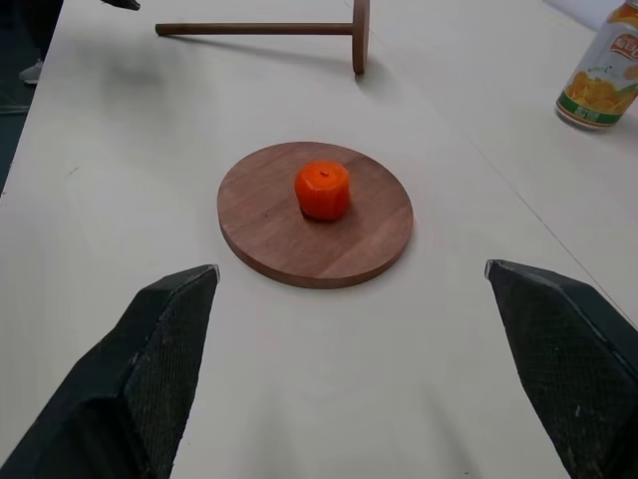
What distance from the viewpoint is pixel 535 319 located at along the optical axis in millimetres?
81

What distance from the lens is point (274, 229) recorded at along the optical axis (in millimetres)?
261

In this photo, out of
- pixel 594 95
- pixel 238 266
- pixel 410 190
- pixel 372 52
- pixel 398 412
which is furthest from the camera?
pixel 372 52

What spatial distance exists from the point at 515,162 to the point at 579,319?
336 mm

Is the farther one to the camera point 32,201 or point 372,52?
point 372,52

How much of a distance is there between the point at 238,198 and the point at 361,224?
8.8cm

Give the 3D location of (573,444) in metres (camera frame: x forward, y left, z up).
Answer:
(0.069, -0.047, -0.037)

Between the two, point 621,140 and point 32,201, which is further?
point 621,140

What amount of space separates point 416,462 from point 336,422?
0.140 feet

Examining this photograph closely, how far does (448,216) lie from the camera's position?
302 mm

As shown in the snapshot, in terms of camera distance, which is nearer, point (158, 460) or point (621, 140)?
point (158, 460)

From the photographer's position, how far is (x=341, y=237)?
0.262 meters

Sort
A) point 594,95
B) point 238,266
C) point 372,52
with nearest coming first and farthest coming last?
point 238,266 < point 594,95 < point 372,52

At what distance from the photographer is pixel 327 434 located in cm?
19.3

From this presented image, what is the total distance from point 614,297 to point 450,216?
0.403 feet

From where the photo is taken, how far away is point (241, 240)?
0.253m

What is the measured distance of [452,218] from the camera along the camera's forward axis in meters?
0.301

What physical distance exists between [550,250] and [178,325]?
11.73 inches

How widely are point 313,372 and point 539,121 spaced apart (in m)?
0.375

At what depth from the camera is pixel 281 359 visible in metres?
0.214

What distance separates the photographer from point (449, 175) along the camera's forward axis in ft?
1.104

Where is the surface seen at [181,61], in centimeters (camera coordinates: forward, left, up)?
(43.2, 14.5, 19.6)

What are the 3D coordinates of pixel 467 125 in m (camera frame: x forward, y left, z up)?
(0.396, -0.157, 0.115)
